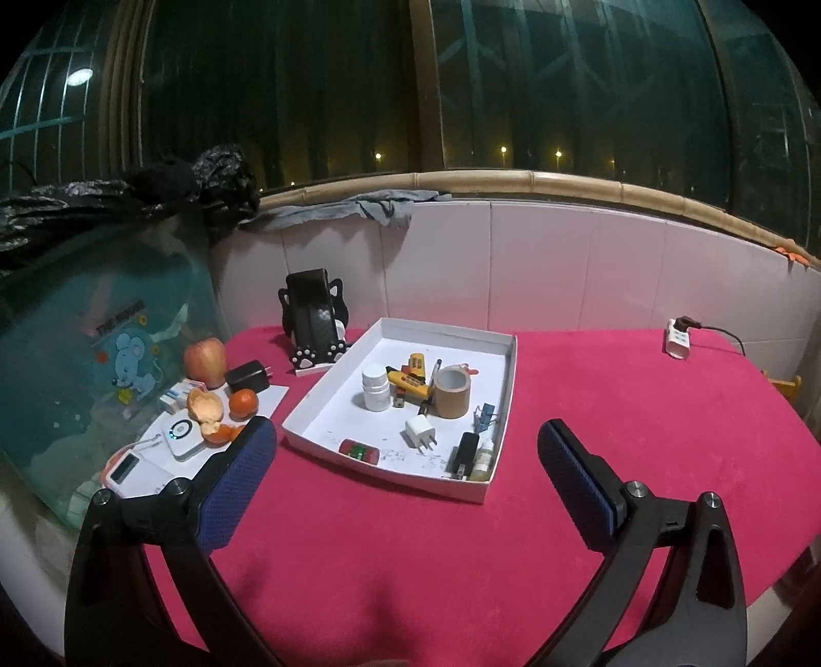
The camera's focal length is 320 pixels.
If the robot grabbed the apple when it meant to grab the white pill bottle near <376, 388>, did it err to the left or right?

Left

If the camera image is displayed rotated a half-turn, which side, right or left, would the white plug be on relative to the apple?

Left

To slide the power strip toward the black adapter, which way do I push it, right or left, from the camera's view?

Left

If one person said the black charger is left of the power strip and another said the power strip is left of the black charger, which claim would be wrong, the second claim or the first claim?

The second claim

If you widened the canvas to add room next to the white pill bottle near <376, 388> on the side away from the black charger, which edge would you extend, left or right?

Right

